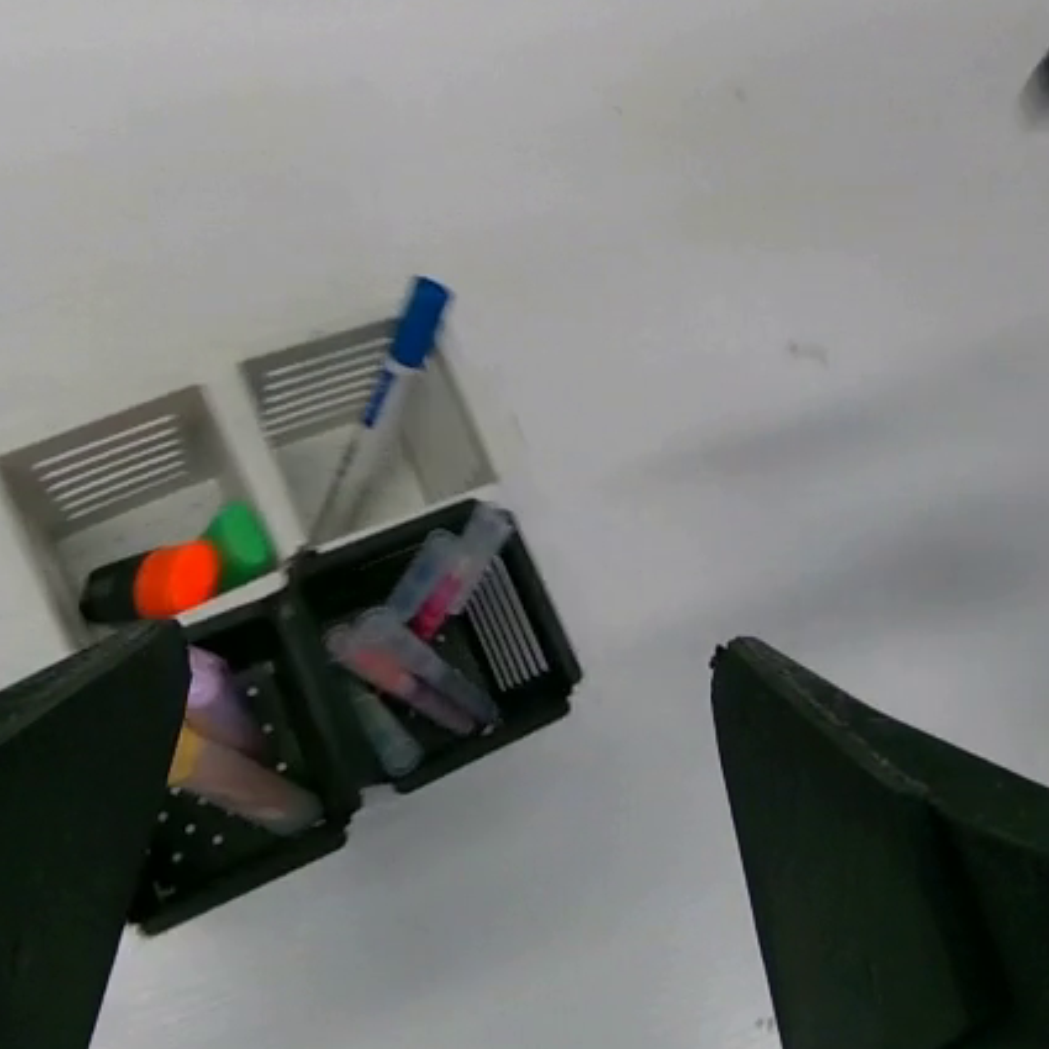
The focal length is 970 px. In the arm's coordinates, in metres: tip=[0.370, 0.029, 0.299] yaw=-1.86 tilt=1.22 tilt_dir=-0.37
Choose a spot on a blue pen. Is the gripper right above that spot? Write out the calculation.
Blue pen: at (425, 307)
Spot straight below the gripper: (347, 761)
Offset right in the image ~ 0.018 m
Offset up in the image ~ 0.161 m
Image right, in the arm's axes = (cos(yaw), sin(yaw)) = (cos(-1.86), sin(-1.86)) = (-0.285, -0.958)
Image up, in the arm's axes = (-sin(yaw), cos(yaw)) = (0.958, -0.285)
Move = offset right * image right + offset up * image up = 0.018 * (-0.285, -0.958) + 0.161 * (0.958, -0.285) = (0.149, -0.063) m
Goal = tip + move = (0.370, 0.029) + (0.149, -0.063) = (0.519, -0.034) m
Length of the move = sqrt(0.149**2 + (-0.063)**2) = 0.162 m
Lined up (within 0.02 m)? 0.162 >= 0.02, so no
